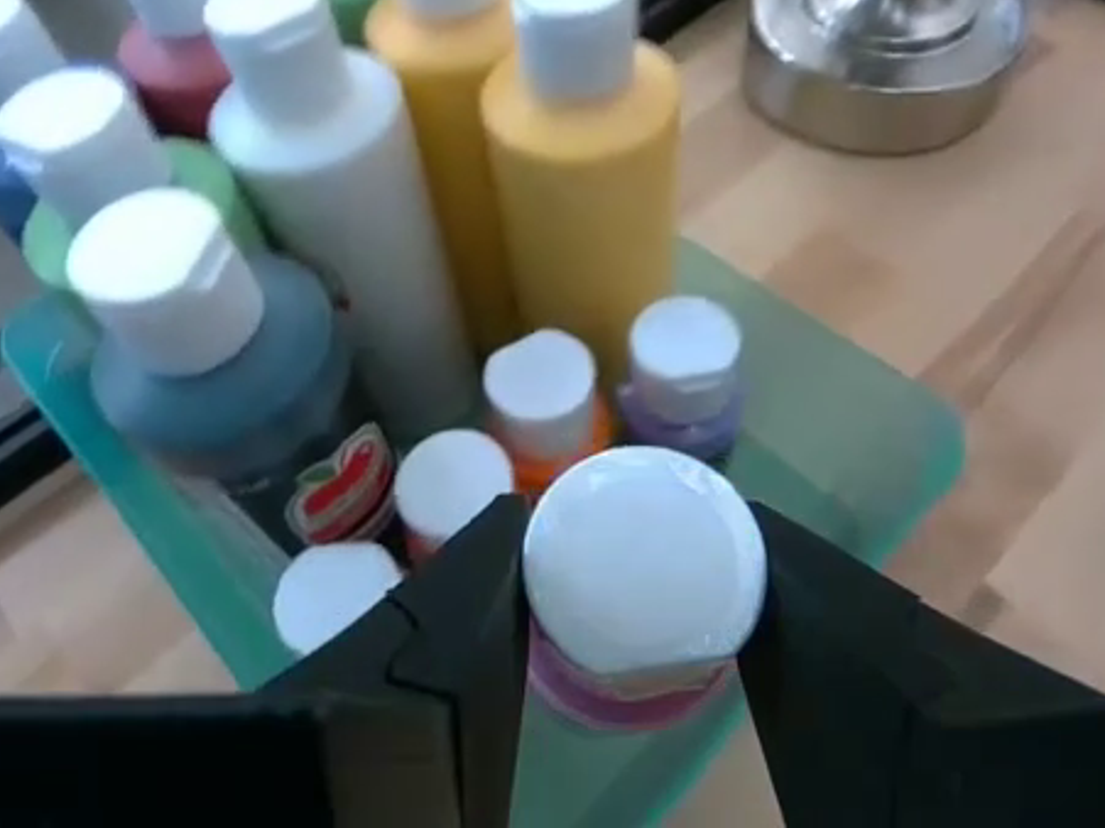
Q: Give the 3D coordinates of the pink bottle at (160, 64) relative to the camera origin, in centimeters, with the axis convention x right, y down, z forward.
A: -10.6, -8.8, 21.1
